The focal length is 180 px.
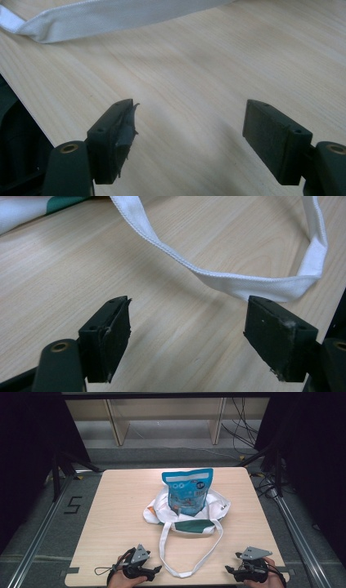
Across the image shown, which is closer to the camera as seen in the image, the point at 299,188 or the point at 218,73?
the point at 299,188

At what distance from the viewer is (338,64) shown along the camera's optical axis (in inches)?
5.57

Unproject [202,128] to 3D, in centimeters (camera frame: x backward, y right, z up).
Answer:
(-12.2, 2.0, -2.1)

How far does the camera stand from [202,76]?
13.9cm

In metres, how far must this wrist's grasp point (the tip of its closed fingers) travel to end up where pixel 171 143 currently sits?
0.026

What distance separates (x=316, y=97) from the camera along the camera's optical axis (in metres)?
0.130

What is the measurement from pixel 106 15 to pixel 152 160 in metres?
0.109

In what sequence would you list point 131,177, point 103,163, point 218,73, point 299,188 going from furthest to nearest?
1. point 218,73
2. point 131,177
3. point 299,188
4. point 103,163

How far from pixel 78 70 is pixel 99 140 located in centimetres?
10.2

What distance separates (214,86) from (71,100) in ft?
0.356

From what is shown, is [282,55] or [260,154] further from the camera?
[282,55]

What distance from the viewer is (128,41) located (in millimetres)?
154

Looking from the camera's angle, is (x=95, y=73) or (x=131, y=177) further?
(x=95, y=73)

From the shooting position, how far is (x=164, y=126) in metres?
0.123

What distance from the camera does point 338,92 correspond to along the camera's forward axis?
0.131 meters

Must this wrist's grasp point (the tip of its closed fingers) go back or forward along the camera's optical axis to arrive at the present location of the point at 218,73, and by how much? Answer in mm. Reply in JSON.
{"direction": "forward", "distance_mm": 27}

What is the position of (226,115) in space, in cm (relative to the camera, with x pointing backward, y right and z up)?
(-12.5, 3.8, -1.2)

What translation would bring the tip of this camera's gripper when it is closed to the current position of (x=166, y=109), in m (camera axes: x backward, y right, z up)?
(-0.015, -0.013, -0.002)

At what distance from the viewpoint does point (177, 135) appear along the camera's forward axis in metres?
0.120

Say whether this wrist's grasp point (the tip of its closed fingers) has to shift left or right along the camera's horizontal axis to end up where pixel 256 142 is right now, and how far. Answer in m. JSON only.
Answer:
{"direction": "right", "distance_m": 0.031}

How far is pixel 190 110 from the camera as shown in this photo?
0.417 feet

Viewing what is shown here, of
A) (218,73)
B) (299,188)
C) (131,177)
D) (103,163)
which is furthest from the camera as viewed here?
(218,73)

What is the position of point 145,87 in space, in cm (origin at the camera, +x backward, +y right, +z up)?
(-13.5, -2.1, 0.8)

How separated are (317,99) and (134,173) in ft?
0.458

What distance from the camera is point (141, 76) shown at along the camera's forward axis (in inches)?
5.49

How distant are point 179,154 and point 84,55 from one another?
0.367 ft

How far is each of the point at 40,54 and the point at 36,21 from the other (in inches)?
1.05
